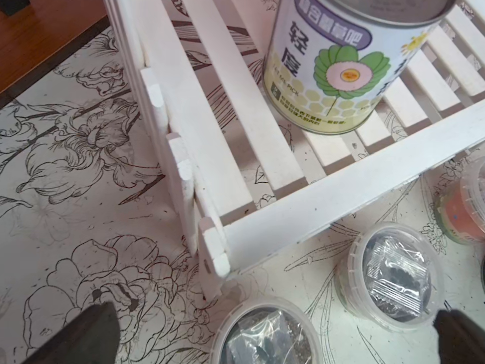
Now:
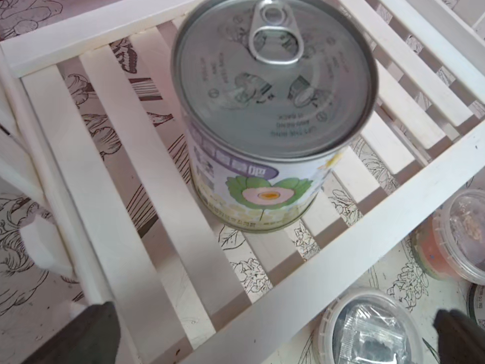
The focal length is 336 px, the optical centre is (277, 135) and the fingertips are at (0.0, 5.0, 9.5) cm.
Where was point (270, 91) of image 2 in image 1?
out of view
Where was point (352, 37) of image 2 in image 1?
out of view
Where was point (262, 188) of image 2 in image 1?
[348, 63]
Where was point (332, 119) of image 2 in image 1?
[420, 6]
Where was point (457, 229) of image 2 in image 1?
[484, 189]
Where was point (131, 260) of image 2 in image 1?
[211, 138]
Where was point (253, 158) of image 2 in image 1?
[357, 18]
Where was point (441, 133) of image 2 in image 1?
out of view
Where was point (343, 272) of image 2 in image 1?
[392, 173]
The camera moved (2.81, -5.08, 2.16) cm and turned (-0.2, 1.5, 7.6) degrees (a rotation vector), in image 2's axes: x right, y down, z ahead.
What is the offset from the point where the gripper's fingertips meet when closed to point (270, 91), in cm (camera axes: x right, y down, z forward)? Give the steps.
In image 1: out of view, so can't triangulate
Depth: about 11.7 cm
Right of the camera = (x - centre x) * depth / focal length = (270 - 277) * 11.7 / 336 = -0.2 cm
Down from the camera = (y - centre y) * depth / focal length = (91 - 135) * 11.7 / 336 = -1.5 cm
Offset = (right, down, depth) - fingertips = (-0.2, -1.5, 11.7) - (0.0, 5.0, 9.5) = (-0.2, -6.5, 2.2) cm
Between the fingers? no
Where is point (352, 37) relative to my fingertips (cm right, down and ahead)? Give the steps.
In image 1: out of view, so can't triangulate
Depth: about 13.3 cm
Right of the camera: about 3.0 cm
Down from the camera: about -3.6 cm
Offset = (right, down, depth) - fingertips = (3.0, -3.6, 13.3) - (0.0, 5.0, 9.5) = (3.0, -8.6, 3.8) cm
Between the fingers? no
